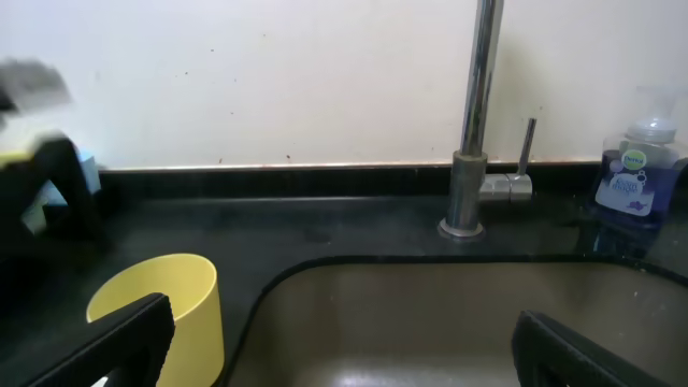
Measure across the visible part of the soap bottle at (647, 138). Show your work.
True size ≈ 15.9 cm
Opposite edges: (624, 227), (662, 87)
Apparent size = √((662 - 624)² + (227 - 87)²) = 145 px
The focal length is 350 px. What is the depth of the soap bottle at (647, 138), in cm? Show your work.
Distance from the camera = focal length · true size / apparent size = 350 · 15.9 / 145 = 38.4 cm
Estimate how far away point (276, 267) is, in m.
0.371
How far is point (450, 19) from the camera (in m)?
0.412
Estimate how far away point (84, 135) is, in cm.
48.8
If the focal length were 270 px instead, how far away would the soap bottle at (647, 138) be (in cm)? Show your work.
Distance from the camera = focal length · true size / apparent size = 270 · 15.9 / 145 = 29.6 cm
